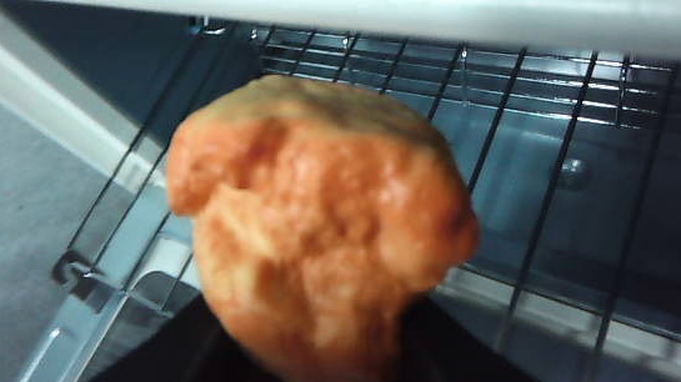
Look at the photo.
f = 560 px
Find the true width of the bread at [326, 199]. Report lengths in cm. 4 centimetres
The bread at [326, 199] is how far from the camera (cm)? It's roughly 8 centimetres from the lens.
